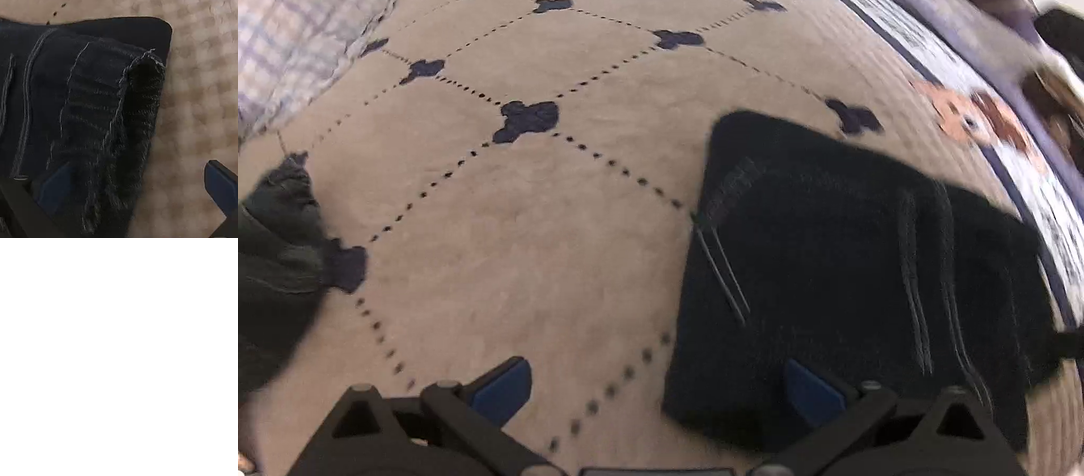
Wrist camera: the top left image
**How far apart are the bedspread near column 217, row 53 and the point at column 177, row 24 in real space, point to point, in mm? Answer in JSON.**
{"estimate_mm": 49}

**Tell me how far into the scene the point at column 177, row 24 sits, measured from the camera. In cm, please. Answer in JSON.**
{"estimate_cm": 24.4}

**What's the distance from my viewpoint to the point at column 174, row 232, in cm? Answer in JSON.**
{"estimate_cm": 18.6}

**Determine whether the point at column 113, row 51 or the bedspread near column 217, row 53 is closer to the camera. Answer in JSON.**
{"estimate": "point at column 113, row 51"}

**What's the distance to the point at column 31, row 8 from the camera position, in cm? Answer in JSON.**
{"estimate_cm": 33.4}

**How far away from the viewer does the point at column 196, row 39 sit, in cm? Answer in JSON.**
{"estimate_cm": 23.2}

